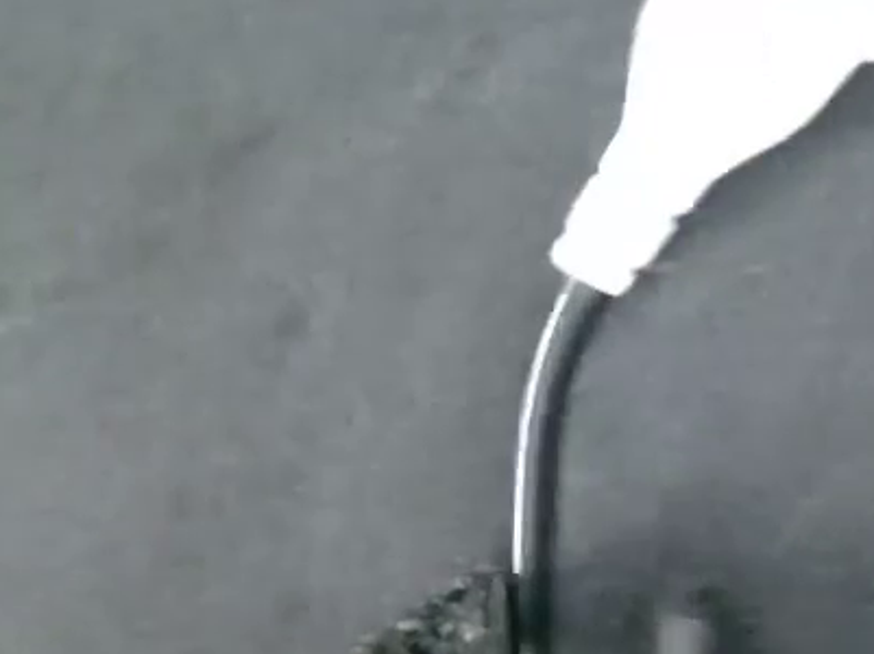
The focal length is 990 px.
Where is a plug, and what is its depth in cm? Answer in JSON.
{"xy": [746, 49], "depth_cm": 9.9}
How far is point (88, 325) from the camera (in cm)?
11.4
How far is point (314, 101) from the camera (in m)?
0.107
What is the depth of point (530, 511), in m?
0.113
